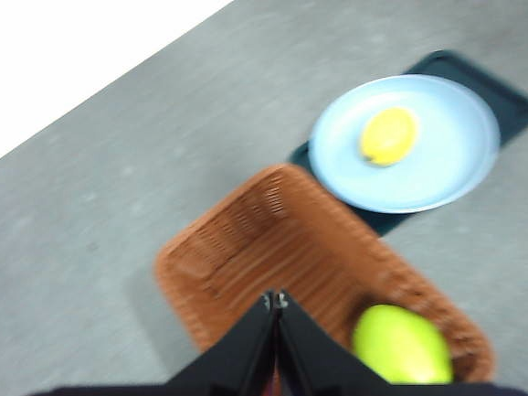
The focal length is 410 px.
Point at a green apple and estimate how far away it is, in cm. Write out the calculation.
Pixel: (397, 342)
Endpoints: (352, 342), (446, 345)
Size in the image = √((446 - 352)² + (345 - 342)²) = 94 px
Actual size ≈ 7.5 cm
Distance = focal length × actual size / size in the image = 410 × 7.5 / 94 = 32.7 cm
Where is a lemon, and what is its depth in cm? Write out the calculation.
Pixel: (389, 134)
Endpoints: (366, 158), (410, 114)
Size in the image = √((410 - 366)² + (158 - 114)²) = 62 px
Actual size ≈ 6.8 cm
Distance = focal length × actual size / size in the image = 410 × 6.8 / 62 = 45.0 cm
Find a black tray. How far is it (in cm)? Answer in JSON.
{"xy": [515, 109], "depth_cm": 49.4}
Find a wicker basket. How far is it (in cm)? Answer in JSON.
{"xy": [279, 233], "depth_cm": 48.7}
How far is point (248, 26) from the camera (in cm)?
70.4
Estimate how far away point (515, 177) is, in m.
0.46
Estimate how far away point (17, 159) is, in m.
0.69
